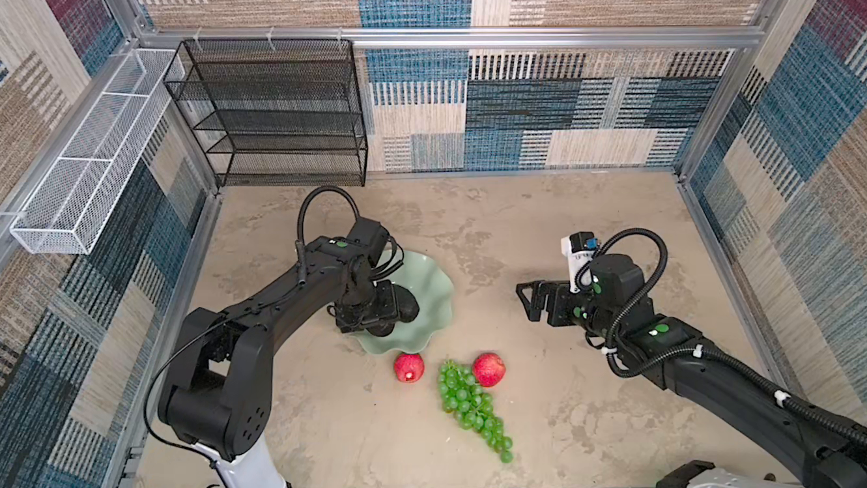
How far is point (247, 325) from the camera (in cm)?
50.1
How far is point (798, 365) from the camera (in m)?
0.91
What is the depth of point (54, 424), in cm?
74.4
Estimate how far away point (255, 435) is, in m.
0.51
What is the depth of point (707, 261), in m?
1.07
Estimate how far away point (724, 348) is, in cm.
93.9
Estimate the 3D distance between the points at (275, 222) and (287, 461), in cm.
52.9
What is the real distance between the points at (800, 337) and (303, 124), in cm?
110.0
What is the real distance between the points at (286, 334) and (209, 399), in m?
0.10
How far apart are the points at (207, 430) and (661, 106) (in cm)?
110.1
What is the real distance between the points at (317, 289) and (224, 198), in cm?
72.8
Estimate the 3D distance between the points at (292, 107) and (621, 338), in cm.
84.5
